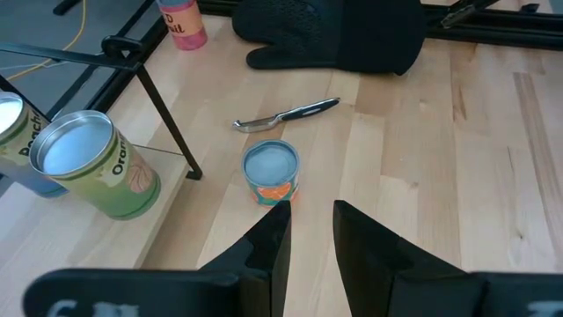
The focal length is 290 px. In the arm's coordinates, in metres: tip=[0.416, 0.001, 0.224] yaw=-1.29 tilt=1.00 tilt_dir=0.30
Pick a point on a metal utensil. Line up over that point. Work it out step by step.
Metal utensil: pixel (260, 124)
Where the gripper would land: (299, 314)
Offset right in the image ≈ -0.050 m
Offset up in the image ≈ 0.242 m
Image right, in the arm's axes = (cos(yaw), sin(yaw)) = (cos(-1.29), sin(-1.29)) = (0.277, -0.961)
Image up, in the arm's axes = (-sin(yaw), cos(yaw)) = (0.961, 0.277)
Move = offset right · image right + offset up · image up = -0.050 · (0.277, -0.961) + 0.242 · (0.961, 0.277) = (0.219, 0.115) m
New position = tip + move = (0.416, 0.001) + (0.219, 0.115) = (0.635, 0.116) m
Distance to move = √(0.219² + 0.115²) = 0.247 m
Already lined up (within 0.02 m)? 0.247 ≥ 0.02, so no
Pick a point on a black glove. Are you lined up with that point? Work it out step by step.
Black glove: pixel (356, 35)
Where the gripper would land: (299, 314)
Offset right in the image ≈ 0.105 m
Offset up in the image ≈ 0.399 m
Image right, in the arm's axes = (cos(yaw), sin(yaw)) = (cos(-1.29), sin(-1.29)) = (0.277, -0.961)
Image up, in the arm's axes = (-sin(yaw), cos(yaw)) = (0.961, 0.277)
Move = offset right · image right + offset up · image up = 0.105 · (0.277, -0.961) + 0.399 · (0.961, 0.277) = (0.413, 0.010) m
New position = tip + move = (0.416, 0.001) + (0.413, 0.010) = (0.829, 0.011) m
Distance to move = √(0.413² + 0.010²) = 0.413 m
Lined up (within 0.02 m)? 0.413 ≥ 0.02, so no
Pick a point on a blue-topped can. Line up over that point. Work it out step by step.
Blue-topped can: pixel (270, 158)
Where the gripper would land: (299, 314)
Offset right in the image ≈ -0.031 m
Offset up in the image ≈ 0.150 m
Image right, in the arm's axes = (cos(yaw), sin(yaw)) = (cos(-1.29), sin(-1.29)) = (0.277, -0.961)
Image up, in the arm's axes = (-sin(yaw), cos(yaw)) = (0.961, 0.277)
Move = offset right · image right + offset up · image up = -0.031 · (0.277, -0.961) + 0.150 · (0.961, 0.277) = (0.136, 0.071) m
New position = tip + move = (0.416, 0.001) + (0.136, 0.071) = (0.552, 0.072) m
Distance to move = √(0.136² + 0.071²) = 0.153 m
Already lined up (within 0.02 m)? 0.153 ≥ 0.02, so no
